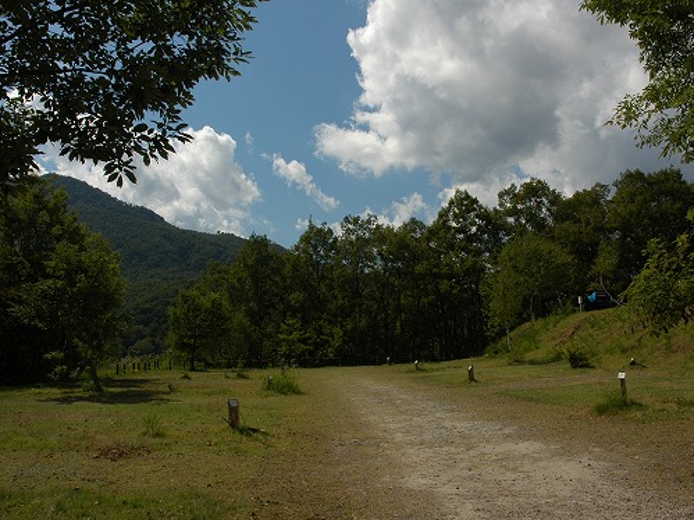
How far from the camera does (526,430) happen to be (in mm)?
13148

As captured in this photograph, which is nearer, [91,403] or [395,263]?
[91,403]

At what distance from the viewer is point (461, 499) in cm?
780

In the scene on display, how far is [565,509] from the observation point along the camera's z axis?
712 cm

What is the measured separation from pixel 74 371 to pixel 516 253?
34.7m

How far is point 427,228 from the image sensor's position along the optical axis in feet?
221

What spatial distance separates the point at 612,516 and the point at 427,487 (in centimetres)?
280

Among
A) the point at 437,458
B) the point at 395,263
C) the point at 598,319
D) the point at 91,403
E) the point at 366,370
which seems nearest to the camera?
the point at 437,458

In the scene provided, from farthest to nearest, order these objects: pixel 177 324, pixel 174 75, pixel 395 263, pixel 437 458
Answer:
pixel 395 263
pixel 177 324
pixel 437 458
pixel 174 75

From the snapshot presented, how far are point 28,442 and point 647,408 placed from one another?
14797mm

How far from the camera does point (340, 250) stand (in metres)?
70.0

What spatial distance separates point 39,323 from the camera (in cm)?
2684

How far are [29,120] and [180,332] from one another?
53.6 m

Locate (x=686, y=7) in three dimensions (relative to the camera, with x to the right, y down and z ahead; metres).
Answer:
(4.39, -3.26, 6.93)

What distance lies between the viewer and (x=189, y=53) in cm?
491

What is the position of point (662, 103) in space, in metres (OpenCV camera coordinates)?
(4.53, -2.24, 7.69)

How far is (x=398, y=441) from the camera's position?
41.5 ft

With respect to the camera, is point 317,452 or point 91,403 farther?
point 91,403

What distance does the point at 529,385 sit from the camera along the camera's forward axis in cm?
2231

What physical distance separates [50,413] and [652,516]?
17.7m

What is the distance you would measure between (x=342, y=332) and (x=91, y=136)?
2415 inches

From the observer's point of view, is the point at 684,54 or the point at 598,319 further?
the point at 598,319

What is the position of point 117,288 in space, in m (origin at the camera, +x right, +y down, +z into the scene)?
(-12.03, 1.50, 28.77)
